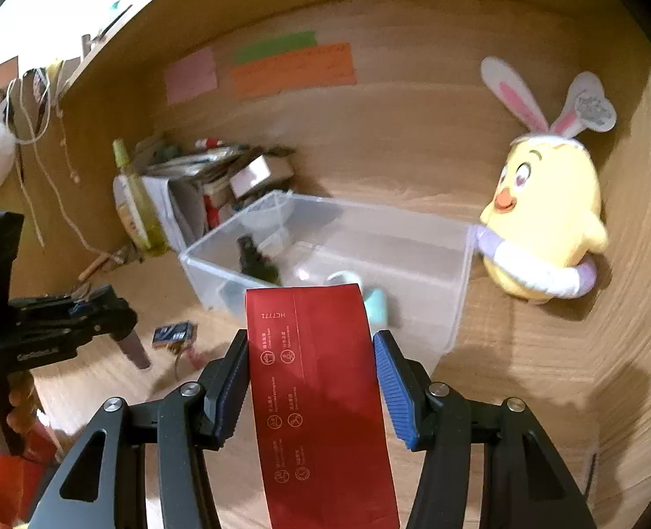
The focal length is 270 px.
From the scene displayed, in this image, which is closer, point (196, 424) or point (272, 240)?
point (196, 424)

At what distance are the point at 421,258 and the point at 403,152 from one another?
0.500 feet

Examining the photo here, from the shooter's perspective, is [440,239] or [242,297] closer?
[242,297]

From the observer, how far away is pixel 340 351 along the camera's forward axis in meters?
0.109

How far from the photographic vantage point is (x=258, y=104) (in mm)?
370

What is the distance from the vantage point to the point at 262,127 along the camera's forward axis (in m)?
0.393

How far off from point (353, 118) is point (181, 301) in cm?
33.4

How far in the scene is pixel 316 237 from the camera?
1.177 feet

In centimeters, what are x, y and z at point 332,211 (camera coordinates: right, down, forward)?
(0.8, -6.3, 32.0)

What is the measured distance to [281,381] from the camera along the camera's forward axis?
0.099 meters

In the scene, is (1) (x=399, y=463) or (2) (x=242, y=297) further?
(2) (x=242, y=297)

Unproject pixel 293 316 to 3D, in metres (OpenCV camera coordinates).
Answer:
(-0.014, 0.022, 0.115)

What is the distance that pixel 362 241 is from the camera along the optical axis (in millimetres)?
324

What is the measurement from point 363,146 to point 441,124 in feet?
0.380

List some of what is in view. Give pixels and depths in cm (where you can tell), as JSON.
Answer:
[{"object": "red foil pouch", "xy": [317, 400], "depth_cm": 9.7}, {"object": "small blue box", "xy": [174, 332], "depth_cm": 26.0}, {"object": "clear plastic bin", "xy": [458, 281]}]

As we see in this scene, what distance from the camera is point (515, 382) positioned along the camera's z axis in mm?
176

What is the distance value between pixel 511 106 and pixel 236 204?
1.328ft

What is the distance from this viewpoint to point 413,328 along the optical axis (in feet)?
0.798
